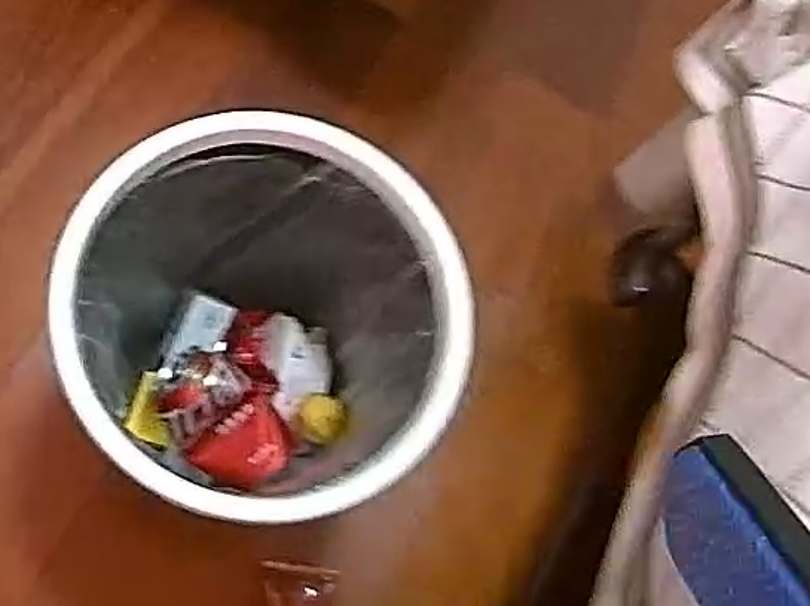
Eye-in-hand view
The white bin width? [metres]
=> 0.254
Find the depth of the white bin. [metres]
=> 0.520
